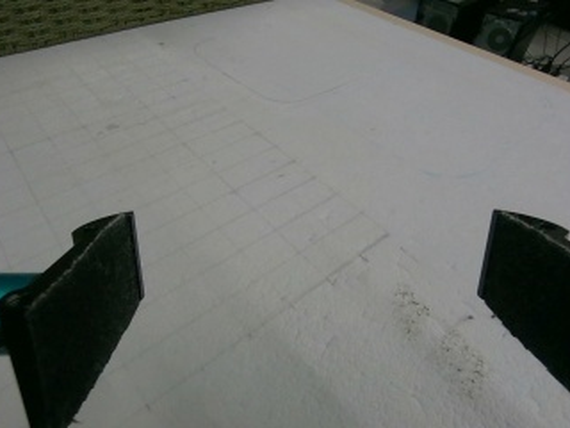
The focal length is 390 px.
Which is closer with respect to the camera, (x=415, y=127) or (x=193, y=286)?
(x=193, y=286)

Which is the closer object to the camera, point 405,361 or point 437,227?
point 405,361

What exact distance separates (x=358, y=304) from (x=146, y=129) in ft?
0.621

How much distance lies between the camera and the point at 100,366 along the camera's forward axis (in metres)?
0.074

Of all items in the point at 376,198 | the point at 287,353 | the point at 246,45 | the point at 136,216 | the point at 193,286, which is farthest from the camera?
the point at 246,45

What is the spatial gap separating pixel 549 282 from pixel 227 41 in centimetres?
37.5

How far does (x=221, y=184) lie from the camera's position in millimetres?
235

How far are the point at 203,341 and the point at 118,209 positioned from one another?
0.319 feet

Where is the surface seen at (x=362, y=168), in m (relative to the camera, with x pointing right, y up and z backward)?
(0.050, 0.029, -0.253)

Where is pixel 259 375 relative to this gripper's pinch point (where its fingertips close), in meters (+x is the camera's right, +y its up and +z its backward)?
(-0.014, -0.057, -0.043)

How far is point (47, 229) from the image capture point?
202mm

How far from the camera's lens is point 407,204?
232 millimetres

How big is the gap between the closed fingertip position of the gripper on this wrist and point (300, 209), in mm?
113

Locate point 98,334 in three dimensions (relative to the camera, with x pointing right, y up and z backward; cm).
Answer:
(-3.7, -2.4, -7.4)

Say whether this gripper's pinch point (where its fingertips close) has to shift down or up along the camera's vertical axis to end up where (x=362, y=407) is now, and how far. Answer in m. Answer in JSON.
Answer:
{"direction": "down", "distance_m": 0.066}

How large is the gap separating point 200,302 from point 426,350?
0.102 m

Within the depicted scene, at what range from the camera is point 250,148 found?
0.261 m

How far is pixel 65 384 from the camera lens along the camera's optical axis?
63 millimetres

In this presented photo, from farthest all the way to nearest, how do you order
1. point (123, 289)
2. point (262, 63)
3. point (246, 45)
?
1. point (246, 45)
2. point (262, 63)
3. point (123, 289)

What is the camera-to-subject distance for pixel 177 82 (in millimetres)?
320

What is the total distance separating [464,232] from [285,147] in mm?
122

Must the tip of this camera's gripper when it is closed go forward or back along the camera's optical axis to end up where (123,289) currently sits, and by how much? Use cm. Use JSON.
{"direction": "back", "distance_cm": 2.7}

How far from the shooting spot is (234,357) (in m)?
0.161

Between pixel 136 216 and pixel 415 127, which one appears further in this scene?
pixel 415 127

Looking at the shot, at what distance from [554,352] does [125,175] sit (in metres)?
0.225

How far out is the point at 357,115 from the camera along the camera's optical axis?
0.974 feet

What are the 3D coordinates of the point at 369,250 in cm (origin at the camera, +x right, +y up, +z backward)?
(4.4, -1.9, -20.6)
